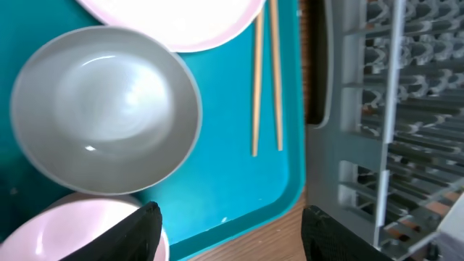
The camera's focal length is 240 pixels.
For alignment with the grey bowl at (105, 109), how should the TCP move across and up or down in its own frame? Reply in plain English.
In the plane normal to the approach direction, the tool must move to align with the grey bowl at (105, 109) by 109 millimeters left and 1 millimeter up.
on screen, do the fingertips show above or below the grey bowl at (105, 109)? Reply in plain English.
The fingertips appear below the grey bowl at (105, 109) in the picture.
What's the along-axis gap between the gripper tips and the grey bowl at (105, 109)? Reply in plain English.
Ignoring sideways offset, the grey bowl at (105, 109) is ahead of the fingertips along the gripper's axis by 118 millimeters.
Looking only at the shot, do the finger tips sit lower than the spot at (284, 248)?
No.
